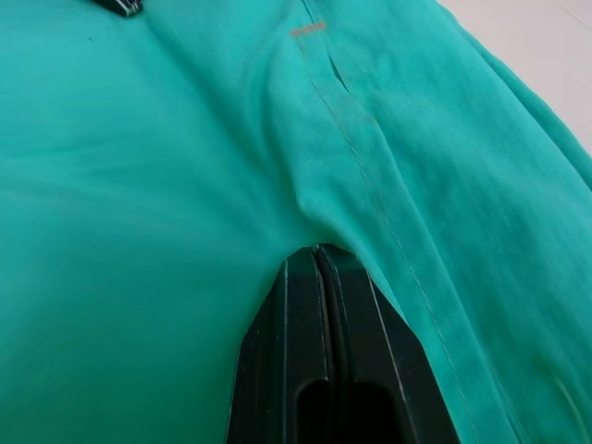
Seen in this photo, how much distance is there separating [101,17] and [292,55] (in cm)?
7.1

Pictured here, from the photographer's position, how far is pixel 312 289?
7.1 cm

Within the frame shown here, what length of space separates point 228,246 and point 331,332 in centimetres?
4.2

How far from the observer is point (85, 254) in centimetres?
9.3

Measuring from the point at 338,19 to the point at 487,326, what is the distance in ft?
0.33

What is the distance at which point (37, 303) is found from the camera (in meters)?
0.09

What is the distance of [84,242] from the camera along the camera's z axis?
94 mm

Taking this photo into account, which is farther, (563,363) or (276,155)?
(276,155)

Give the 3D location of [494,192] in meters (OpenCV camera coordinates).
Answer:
(0.047, -0.006, 0.085)

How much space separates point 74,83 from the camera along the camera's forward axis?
0.379 feet

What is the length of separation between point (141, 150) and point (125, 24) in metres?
0.05

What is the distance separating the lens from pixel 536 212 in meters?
0.08

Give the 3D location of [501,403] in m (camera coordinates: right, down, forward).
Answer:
(0.041, 0.037, 0.072)

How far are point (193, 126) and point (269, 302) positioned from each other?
6.4 centimetres

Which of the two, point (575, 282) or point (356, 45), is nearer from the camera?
point (575, 282)

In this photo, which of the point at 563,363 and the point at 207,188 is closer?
the point at 563,363

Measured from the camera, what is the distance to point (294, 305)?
0.219 ft

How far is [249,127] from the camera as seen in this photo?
0.10 m

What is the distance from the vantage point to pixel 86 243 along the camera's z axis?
0.308 ft

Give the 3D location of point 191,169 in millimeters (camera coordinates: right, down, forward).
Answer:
(-31, -14, 104)

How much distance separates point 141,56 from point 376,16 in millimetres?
79
